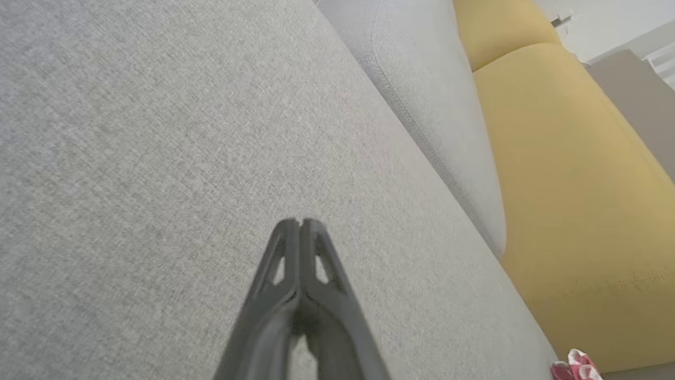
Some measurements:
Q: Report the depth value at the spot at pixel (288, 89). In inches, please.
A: about 10.2 in
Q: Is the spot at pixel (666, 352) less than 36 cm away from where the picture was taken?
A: no
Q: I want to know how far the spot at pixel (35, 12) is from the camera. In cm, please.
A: about 13.7 cm
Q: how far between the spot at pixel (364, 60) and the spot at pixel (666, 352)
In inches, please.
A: about 33.5 in
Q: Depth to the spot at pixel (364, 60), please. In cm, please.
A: about 66.0 cm
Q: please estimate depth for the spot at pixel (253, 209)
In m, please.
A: about 0.190 m
